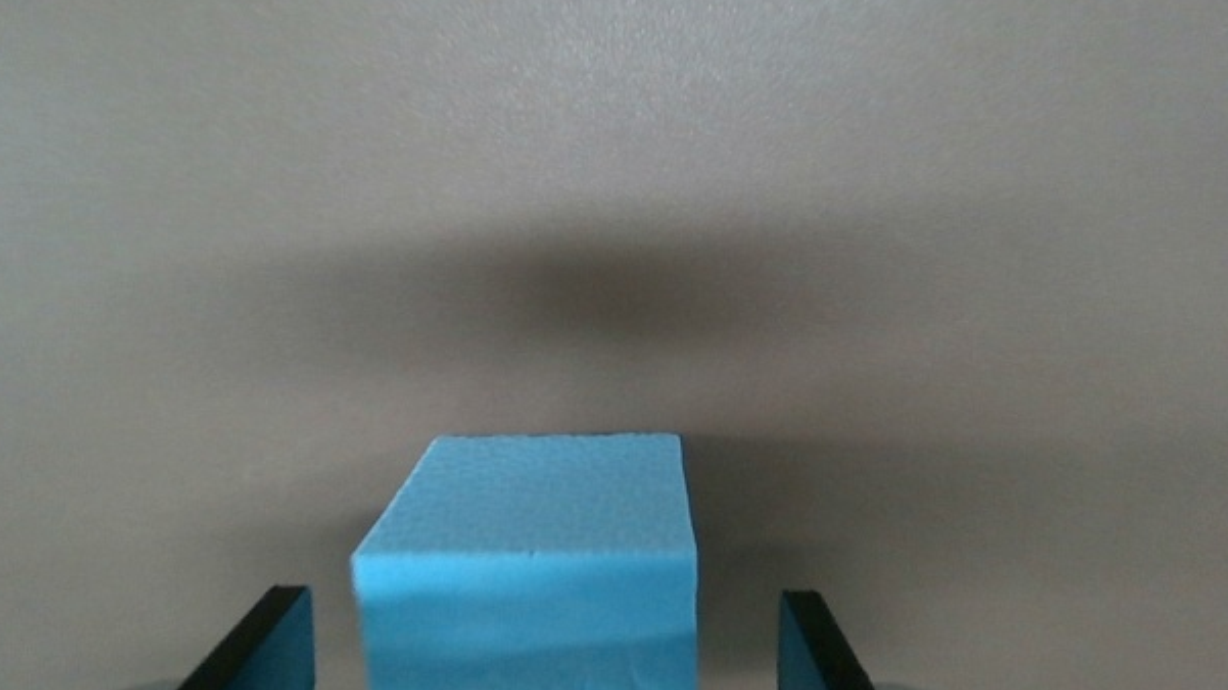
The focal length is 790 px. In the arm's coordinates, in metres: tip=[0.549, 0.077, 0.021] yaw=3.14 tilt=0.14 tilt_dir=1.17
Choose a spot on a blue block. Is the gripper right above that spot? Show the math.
Blue block: at (532, 627)
Going straight down, the gripper lands at: (549, 605)
Gap right in the picture ≈ 0.002 m
Gap up in the picture ≈ 0.018 m (measured in the arm's xy plane; from this camera angle, the point appears below the landing spot)
Picture right, in the arm's axes = (cos(yaw), sin(yaw)) = (cos(3.14), sin(3.14)) = (-1.000, 0.002)
Picture up, in the arm's axes = (-sin(yaw), cos(yaw)) = (-0.002, -1.000)
Move = gap right × picture right + gap up × picture up = 0.002 × (-1.000, 0.002) + 0.018 × (-0.002, -1.000) = (-0.002, -0.018) m
Goal = tip + move = (0.549, 0.077) + (-0.002, -0.018) = (0.547, 0.059) m
Distance to move = √((-0.002)² + (-0.018)²) = 0.018 m
Lined up (within 0.02 m)? 0.018 < 0.02, so yes
